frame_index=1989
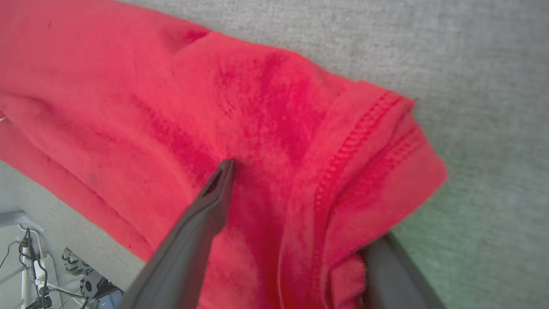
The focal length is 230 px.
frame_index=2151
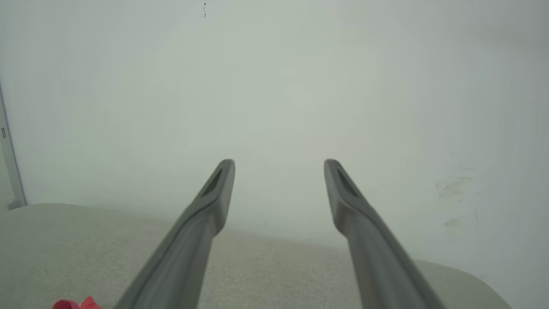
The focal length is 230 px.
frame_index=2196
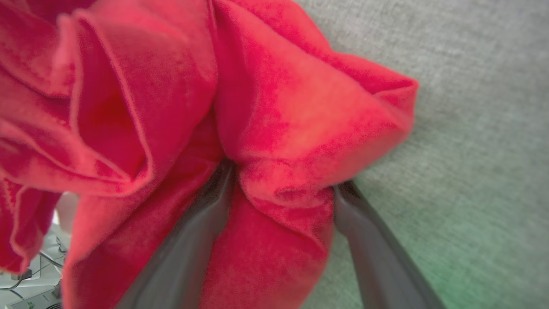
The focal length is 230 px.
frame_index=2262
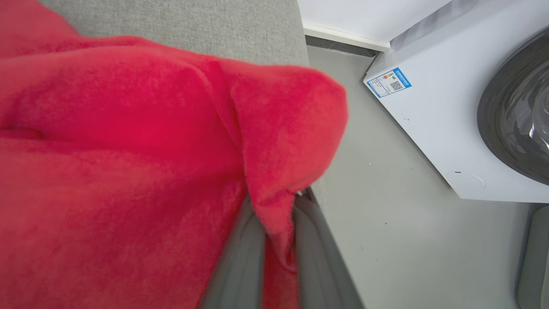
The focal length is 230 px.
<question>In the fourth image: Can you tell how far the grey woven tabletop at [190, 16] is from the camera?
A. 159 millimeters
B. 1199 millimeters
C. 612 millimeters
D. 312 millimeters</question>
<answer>A.</answer>
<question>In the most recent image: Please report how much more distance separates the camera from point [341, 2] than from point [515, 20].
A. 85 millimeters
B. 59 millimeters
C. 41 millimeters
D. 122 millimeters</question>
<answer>D.</answer>
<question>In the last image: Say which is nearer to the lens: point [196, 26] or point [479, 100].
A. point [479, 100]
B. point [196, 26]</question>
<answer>B.</answer>
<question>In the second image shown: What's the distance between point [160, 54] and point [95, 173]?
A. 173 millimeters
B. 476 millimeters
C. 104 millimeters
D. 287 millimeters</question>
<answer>B.</answer>
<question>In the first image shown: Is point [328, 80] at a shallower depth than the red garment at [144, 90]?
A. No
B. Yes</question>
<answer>B.</answer>
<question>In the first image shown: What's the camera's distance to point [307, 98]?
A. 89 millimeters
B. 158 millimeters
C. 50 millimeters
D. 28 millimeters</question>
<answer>A.</answer>
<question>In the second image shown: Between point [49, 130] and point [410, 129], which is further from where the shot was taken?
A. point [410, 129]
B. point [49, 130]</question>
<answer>B.</answer>
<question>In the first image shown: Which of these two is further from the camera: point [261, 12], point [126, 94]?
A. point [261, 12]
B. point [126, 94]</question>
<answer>B.</answer>
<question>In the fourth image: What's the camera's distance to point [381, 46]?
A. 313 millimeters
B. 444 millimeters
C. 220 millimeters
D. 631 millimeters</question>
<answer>D.</answer>
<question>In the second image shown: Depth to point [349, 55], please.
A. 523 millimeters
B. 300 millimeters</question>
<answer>A.</answer>
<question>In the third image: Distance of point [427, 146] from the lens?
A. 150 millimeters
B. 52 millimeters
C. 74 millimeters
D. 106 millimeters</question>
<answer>C.</answer>
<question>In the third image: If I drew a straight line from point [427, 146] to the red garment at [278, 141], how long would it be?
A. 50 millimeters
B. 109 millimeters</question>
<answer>A.</answer>
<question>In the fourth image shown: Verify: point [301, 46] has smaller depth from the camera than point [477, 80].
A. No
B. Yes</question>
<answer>B.</answer>
